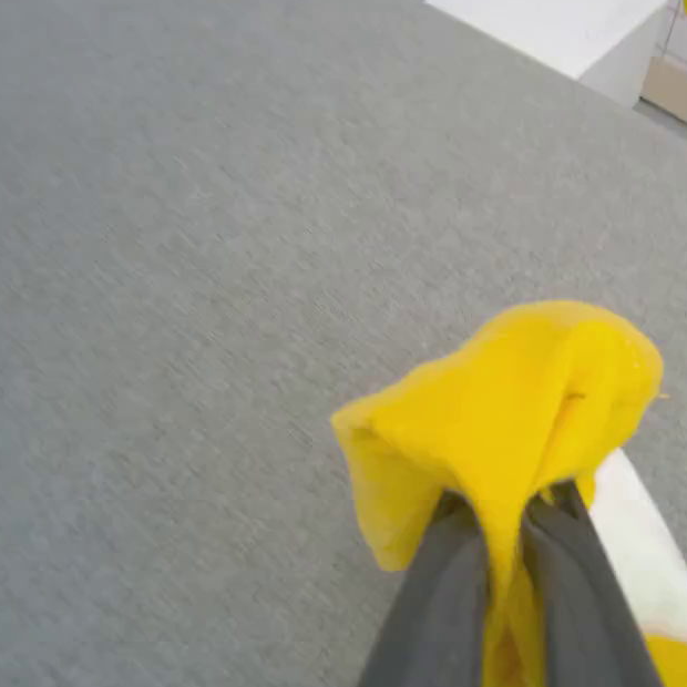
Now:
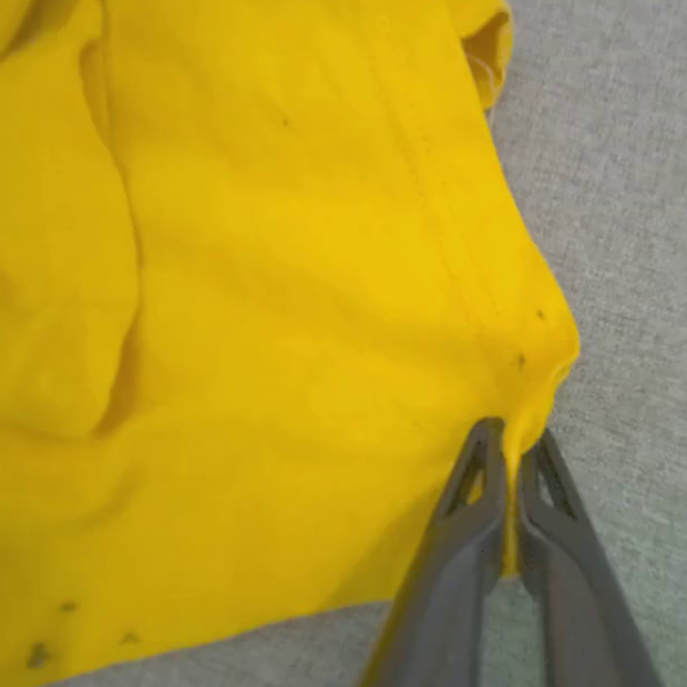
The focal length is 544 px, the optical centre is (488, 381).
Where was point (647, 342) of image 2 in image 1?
out of view
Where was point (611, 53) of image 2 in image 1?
out of view
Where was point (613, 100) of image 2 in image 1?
out of view
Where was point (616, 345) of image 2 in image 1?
out of view
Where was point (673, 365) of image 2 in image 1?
out of view
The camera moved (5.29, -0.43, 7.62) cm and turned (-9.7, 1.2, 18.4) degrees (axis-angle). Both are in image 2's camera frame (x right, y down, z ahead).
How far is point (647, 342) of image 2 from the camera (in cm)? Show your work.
Same point in image 1: out of view, so can't triangulate
Depth ≈ 10.8 cm
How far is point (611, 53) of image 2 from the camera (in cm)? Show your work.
Same point in image 1: out of view, so can't triangulate
Depth ≈ 13.0 cm
